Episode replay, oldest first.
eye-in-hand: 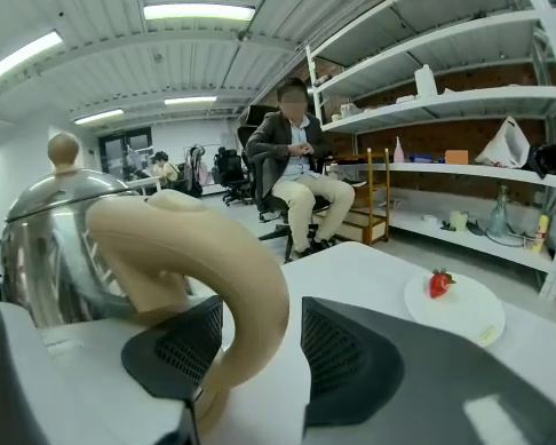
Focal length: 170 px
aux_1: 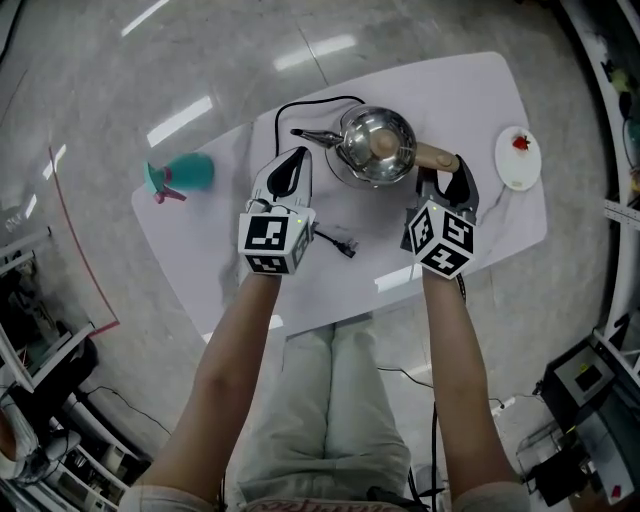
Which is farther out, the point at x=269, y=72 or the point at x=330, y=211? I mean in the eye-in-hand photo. The point at x=269, y=72
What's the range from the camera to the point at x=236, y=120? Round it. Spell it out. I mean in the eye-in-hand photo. Fifteen feet
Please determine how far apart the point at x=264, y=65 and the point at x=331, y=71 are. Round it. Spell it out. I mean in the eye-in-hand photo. Six feet
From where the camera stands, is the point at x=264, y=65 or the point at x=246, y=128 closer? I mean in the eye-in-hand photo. The point at x=246, y=128
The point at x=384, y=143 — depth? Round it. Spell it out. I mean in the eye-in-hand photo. Five feet
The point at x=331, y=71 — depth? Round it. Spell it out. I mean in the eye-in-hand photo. Six feet
